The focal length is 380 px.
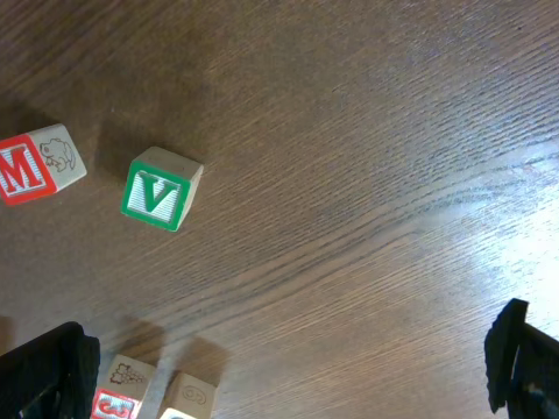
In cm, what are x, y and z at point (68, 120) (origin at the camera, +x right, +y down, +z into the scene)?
(-11.3, -4.7, 19.8)

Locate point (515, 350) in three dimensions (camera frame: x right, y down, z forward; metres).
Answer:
(0.052, 0.031, 0.084)

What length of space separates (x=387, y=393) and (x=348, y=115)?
20.0 centimetres

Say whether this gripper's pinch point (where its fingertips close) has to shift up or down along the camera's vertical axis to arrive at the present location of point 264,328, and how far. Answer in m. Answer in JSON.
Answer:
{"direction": "down", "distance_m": 0.044}

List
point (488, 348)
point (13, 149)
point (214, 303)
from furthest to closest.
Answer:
point (214, 303) → point (13, 149) → point (488, 348)

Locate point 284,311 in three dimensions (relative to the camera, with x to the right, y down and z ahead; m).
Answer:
(0.003, 0.066, 0.244)

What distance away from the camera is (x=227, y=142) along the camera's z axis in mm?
202

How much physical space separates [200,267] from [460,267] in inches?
6.21

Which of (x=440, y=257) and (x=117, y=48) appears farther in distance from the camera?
(x=440, y=257)

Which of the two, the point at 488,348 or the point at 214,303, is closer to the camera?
the point at 488,348

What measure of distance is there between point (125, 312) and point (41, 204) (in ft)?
0.28

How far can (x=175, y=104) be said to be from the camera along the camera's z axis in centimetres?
19.4

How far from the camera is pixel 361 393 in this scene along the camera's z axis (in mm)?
272

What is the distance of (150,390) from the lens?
270mm

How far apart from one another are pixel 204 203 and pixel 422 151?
0.403 ft

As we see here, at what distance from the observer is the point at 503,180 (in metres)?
0.21

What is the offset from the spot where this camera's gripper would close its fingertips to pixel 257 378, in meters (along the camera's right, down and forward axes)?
(-0.013, 0.086, 0.172)

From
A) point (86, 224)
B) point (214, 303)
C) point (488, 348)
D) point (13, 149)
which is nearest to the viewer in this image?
point (488, 348)

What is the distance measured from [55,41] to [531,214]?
0.887 ft

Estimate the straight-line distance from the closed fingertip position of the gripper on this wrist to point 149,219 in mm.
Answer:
114

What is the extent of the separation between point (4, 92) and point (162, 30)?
3.61 inches

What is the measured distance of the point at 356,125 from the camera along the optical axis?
0.20 meters

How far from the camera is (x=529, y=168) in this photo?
0.20 m

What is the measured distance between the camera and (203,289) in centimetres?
23.8

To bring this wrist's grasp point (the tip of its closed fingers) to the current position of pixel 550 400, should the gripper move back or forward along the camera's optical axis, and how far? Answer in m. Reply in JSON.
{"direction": "back", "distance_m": 0.021}

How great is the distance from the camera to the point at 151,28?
181 millimetres
